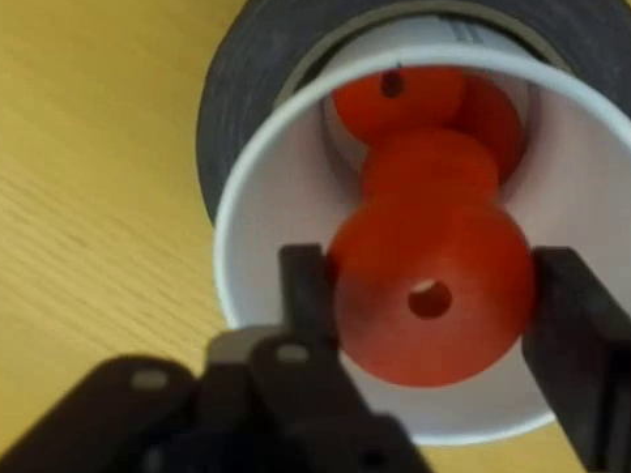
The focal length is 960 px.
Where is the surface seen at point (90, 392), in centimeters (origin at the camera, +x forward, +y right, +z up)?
(11.6, -2.7, -1.9)

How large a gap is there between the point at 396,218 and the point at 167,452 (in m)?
0.065

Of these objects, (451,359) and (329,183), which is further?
(329,183)

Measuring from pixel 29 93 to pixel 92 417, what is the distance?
21.0 cm

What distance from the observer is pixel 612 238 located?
204 mm

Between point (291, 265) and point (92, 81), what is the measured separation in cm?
16.3

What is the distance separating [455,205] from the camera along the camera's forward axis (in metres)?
0.163

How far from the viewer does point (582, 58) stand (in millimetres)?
232

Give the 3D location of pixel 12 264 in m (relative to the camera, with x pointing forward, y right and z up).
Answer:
(0.329, -0.106, -0.010)

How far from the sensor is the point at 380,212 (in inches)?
6.50

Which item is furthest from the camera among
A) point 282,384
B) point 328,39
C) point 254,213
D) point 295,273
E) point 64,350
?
point 64,350

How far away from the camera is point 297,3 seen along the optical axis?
0.231 m

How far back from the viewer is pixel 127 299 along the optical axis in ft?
1.089

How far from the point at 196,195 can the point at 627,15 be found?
0.146 m

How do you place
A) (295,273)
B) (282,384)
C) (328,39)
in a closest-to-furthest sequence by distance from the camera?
(282,384) → (295,273) → (328,39)

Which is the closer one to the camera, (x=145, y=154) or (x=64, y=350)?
(x=145, y=154)

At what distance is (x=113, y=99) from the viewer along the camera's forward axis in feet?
0.979

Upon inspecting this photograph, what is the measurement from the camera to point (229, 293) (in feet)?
0.647

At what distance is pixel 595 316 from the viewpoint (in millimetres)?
143

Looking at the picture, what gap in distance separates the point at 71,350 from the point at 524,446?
164 mm

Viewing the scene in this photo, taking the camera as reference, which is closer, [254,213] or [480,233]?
[480,233]

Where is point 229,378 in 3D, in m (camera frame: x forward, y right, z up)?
(0.130, -0.012, -0.019)
